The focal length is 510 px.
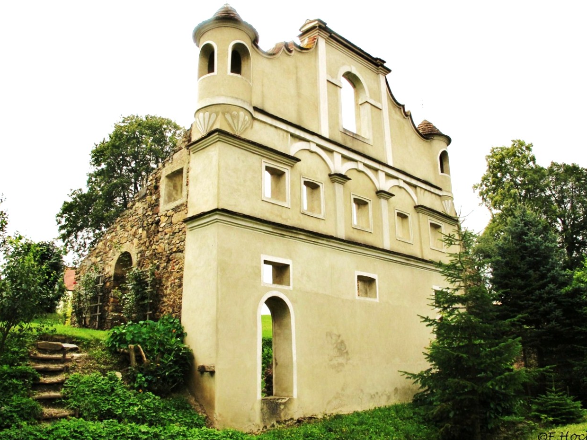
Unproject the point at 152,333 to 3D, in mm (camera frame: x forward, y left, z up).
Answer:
(11170, 3102, -2486)

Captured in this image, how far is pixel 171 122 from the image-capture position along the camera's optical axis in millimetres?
29828

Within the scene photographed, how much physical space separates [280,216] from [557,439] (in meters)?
7.92

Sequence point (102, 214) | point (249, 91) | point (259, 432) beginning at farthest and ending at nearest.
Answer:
point (102, 214) > point (249, 91) > point (259, 432)

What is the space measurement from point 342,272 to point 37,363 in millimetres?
7766

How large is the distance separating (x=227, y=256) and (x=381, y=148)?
834 cm

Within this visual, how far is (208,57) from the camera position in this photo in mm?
13131

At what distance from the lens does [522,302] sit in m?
19.1

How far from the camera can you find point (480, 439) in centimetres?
1149

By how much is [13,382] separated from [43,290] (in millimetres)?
1663

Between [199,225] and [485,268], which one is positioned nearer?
[199,225]

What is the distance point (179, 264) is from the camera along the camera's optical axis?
12.7 metres

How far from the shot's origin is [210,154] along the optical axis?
12114 millimetres

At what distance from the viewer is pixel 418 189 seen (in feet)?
61.2

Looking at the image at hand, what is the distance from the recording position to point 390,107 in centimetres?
1858

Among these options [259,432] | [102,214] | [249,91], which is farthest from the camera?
[102,214]

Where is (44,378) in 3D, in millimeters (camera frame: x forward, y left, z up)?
(9507, 4660, -2973)

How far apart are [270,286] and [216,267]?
158cm

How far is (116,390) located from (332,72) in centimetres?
1139

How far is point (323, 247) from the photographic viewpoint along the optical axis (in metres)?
13.7

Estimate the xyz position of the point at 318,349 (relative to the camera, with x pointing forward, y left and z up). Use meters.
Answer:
(12.75, -0.63, -3.22)

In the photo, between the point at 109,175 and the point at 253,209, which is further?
the point at 109,175

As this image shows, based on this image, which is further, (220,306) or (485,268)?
(485,268)
